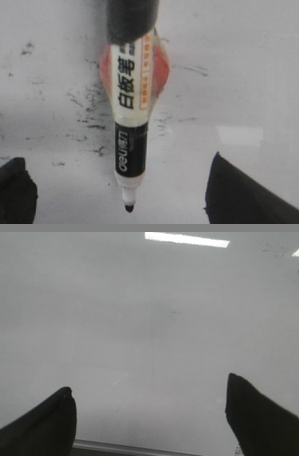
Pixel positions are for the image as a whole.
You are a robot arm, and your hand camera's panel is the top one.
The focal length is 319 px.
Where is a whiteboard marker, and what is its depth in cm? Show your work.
Pixel: (129, 118)
Edges: (105, 89), (162, 89)
Size in the image = 162 - 105 = 57 px
Real size ≈ 2.4 cm
Depth = focal length * real size / size in the image = 319 * 2.4 / 57 = 13.4 cm
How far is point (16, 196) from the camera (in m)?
0.097
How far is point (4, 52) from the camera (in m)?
0.141
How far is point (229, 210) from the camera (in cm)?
10.0
